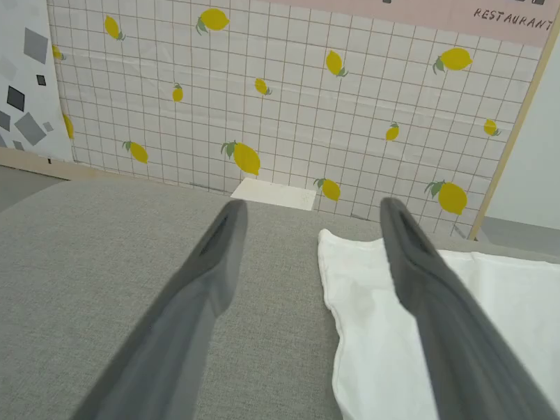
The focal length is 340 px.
[request] From the camera's point of view, which is nearer: the garment at 540,338 or the tiled lemon-print panel at 290,87?
[reply] The garment
[request] The spot at 283,310 — depth?
[reply] ~31.5 cm
[request] Estimate the distance from the camera to the spot at 467,148.
[reply] ~84.4 cm
[request] How far apart, point to point, are the garment at 540,338 and the spot at 452,54?
[reply] ~67.6 cm
